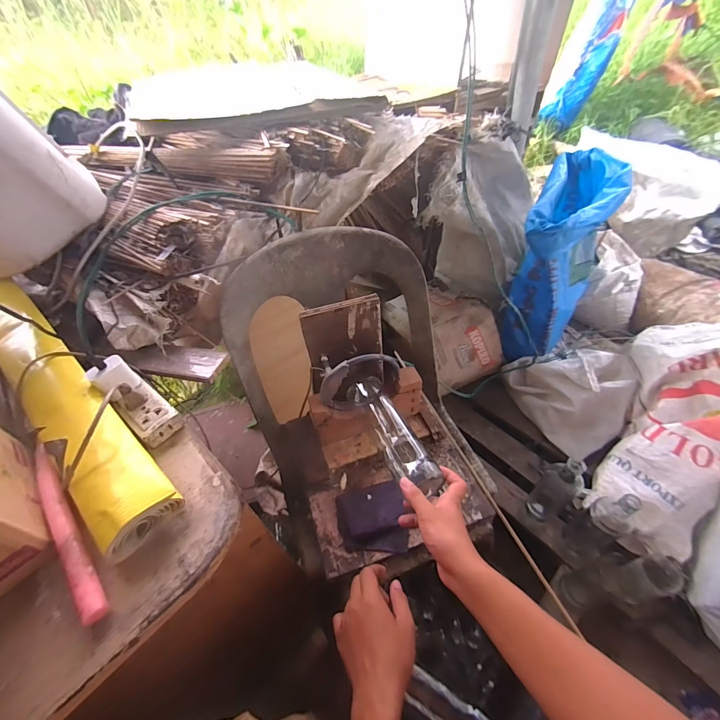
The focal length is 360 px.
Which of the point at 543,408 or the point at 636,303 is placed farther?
the point at 636,303

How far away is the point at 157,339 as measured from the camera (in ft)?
1.770

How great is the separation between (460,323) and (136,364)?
821 mm

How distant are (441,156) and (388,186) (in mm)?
353

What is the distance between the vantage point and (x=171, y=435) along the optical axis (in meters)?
0.438

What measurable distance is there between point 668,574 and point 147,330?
1078 millimetres

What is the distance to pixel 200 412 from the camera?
1386 millimetres

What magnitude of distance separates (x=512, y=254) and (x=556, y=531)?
0.858 metres

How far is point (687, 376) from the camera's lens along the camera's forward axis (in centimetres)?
87.5

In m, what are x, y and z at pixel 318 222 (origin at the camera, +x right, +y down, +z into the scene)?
(-0.092, -0.301, 0.778)

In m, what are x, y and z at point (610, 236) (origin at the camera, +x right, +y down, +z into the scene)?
(0.970, -0.477, 1.375)

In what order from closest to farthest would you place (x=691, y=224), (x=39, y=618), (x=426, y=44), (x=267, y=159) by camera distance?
(x=39, y=618) < (x=267, y=159) < (x=426, y=44) < (x=691, y=224)

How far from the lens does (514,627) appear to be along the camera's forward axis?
37.3cm

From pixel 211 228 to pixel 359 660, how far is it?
26.67 inches

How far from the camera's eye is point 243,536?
0.446m

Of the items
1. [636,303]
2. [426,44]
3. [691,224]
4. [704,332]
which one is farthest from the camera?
[691,224]

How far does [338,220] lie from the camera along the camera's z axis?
0.779 meters

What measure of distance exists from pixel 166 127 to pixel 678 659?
1.439 m

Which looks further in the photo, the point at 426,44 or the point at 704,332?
the point at 426,44

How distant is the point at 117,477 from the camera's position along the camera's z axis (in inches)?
14.17

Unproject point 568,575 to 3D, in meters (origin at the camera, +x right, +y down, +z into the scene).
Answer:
(0.453, 0.469, 0.772)

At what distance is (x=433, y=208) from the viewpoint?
1.087 metres
